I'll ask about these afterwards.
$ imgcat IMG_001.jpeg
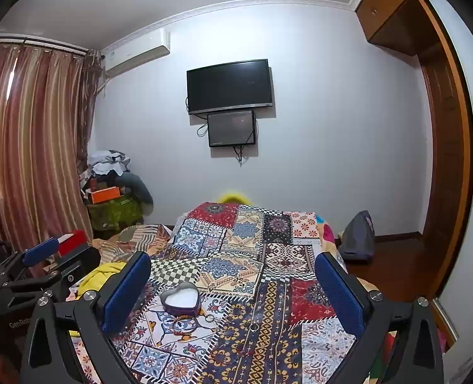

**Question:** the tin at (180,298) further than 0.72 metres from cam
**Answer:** no

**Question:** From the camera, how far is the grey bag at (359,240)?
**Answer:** ~1.32 metres

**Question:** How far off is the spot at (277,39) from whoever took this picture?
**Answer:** ~1.34 metres

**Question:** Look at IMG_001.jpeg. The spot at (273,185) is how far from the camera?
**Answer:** ~1.67 metres

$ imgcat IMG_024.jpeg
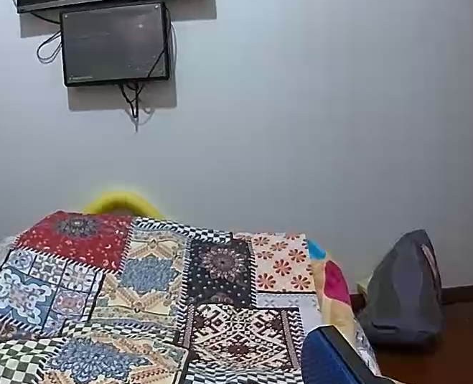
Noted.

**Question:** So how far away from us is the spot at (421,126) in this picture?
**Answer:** ~1.69 metres

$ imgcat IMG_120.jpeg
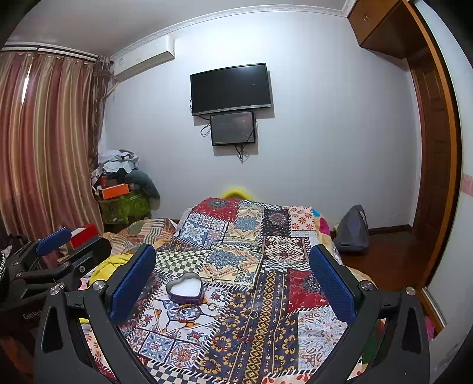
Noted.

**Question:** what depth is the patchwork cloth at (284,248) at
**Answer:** ~0.75 metres

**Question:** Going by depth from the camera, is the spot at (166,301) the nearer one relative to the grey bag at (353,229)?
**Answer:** yes

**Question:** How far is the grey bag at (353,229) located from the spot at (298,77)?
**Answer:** ~1.43 metres

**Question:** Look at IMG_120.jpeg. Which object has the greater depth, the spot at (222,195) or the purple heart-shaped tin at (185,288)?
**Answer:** the spot at (222,195)

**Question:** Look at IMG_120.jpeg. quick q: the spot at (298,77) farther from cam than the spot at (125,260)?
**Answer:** yes

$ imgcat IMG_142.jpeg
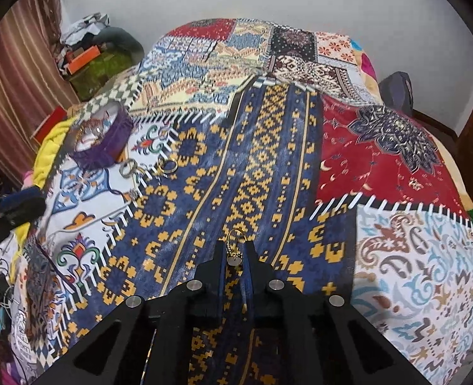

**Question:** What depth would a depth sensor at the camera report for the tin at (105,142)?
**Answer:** ~0.17 metres

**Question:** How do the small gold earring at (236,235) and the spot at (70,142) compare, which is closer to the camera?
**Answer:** the small gold earring at (236,235)

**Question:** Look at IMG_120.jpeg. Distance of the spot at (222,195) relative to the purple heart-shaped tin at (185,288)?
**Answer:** ~1.39 metres

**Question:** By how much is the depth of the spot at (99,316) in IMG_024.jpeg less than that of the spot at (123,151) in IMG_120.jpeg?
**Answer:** 0.93 metres

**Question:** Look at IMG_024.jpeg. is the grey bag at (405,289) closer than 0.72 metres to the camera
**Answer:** no

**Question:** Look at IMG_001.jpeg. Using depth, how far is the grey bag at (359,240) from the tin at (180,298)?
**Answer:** ~1.46 metres

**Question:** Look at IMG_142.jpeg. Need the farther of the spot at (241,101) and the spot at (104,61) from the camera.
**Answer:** the spot at (104,61)

